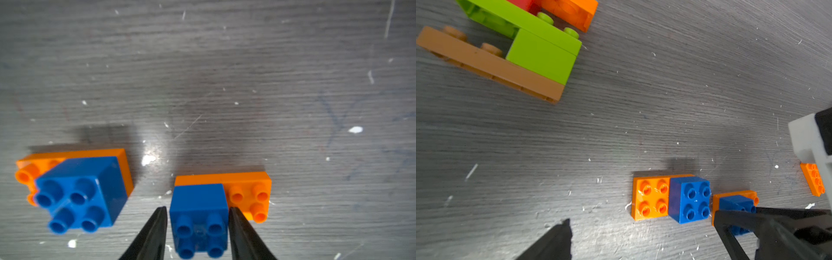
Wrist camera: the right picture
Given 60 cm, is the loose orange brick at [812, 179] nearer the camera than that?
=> yes
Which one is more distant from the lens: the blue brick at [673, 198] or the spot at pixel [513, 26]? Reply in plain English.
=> My answer is the blue brick at [673, 198].
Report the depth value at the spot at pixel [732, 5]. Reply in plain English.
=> 22.4 cm or so.
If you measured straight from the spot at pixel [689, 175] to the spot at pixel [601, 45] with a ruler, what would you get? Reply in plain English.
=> The distance is about 13.9 cm.
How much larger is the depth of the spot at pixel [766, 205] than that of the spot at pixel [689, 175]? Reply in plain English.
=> Close to 4.9 cm.
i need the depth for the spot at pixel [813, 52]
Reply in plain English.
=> It's 29.0 cm away.
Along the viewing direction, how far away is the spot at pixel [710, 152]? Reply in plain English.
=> Approximately 21.3 cm.
